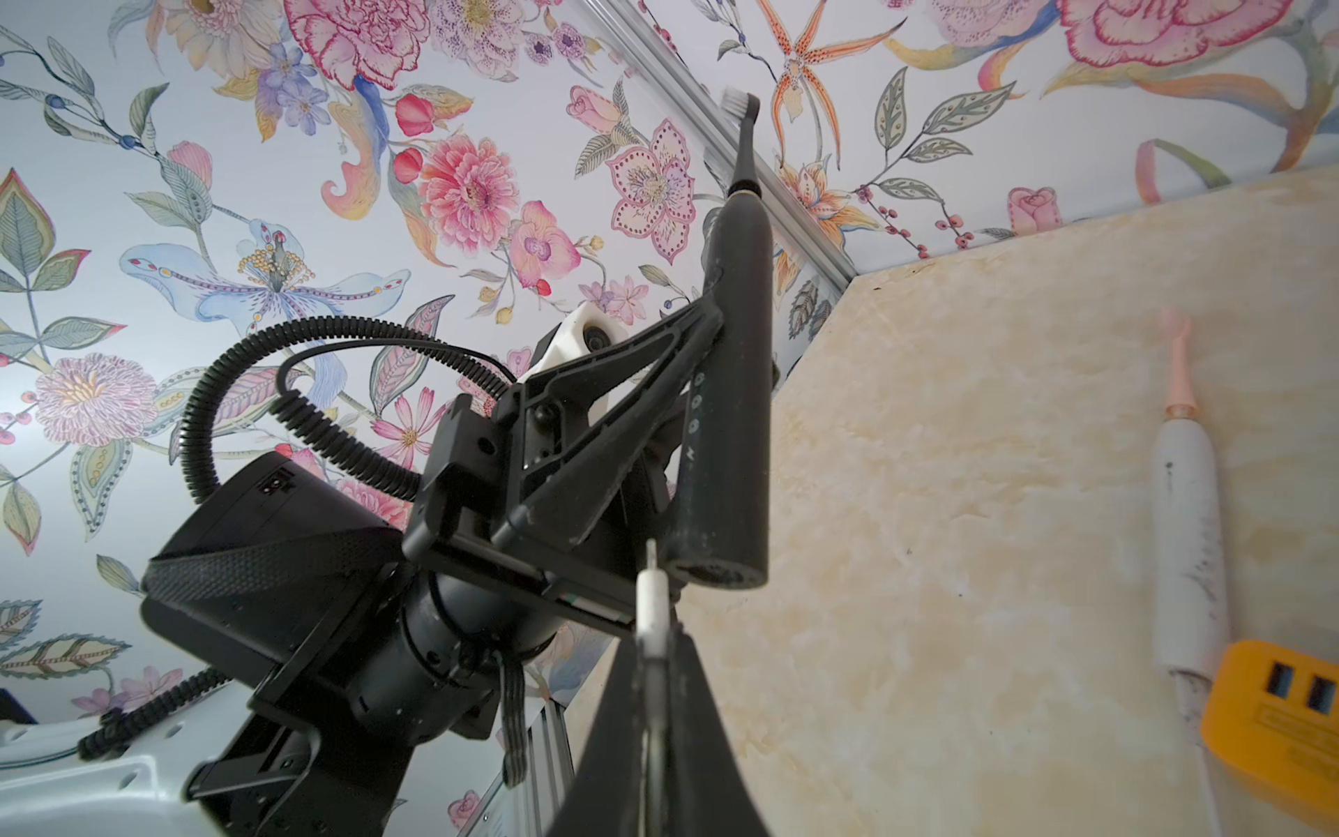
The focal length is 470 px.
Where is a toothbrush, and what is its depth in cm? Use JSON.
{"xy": [1188, 527], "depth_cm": 23.2}
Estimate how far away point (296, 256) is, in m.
0.540
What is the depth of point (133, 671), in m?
0.515
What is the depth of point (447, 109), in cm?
57.9
